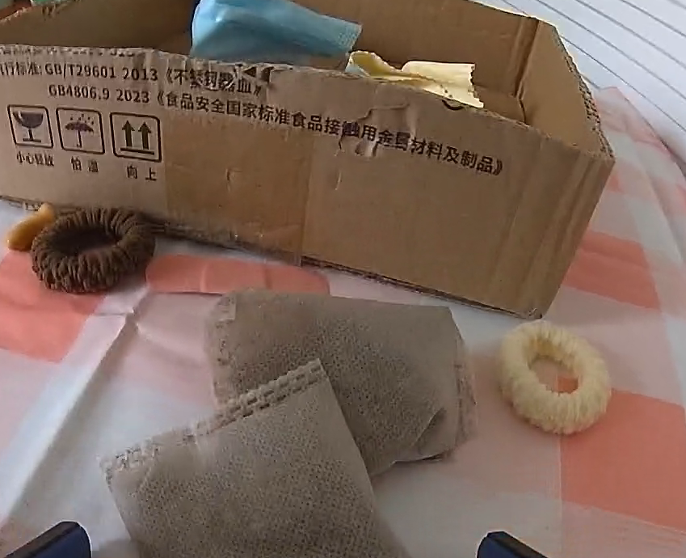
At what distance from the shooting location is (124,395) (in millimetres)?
173

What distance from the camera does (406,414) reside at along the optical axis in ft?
0.523

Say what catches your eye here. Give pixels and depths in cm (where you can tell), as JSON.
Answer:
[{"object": "pink plaster", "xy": [238, 276]}, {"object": "orange earplug", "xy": [30, 227], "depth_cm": 22.0}, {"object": "brown scrunchie", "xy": [91, 247], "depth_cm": 21.7}, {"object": "cream scrunchie", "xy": [553, 374], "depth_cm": 20.4}, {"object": "cardboard box", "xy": [387, 195], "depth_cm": 20.4}]

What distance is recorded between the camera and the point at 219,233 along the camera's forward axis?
0.229 metres

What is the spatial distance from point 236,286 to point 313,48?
168 mm

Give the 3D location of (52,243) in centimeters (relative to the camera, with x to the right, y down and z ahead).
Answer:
(-10.8, -1.7, 20.8)

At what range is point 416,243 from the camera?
215mm

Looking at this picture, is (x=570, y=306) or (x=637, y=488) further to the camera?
(x=570, y=306)

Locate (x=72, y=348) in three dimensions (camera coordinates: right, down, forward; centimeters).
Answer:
(-8.9, 2.1, 18.4)

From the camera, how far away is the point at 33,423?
0.159 m

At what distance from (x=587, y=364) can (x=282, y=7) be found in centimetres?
22.8

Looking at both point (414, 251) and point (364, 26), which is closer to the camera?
point (414, 251)

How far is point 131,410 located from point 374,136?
11.5cm

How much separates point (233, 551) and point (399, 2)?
36.7 centimetres

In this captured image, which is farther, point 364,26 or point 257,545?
point 364,26

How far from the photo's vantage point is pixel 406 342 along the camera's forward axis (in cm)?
17.0

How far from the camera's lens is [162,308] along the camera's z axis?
0.670 feet

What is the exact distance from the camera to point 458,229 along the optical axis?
20.7cm
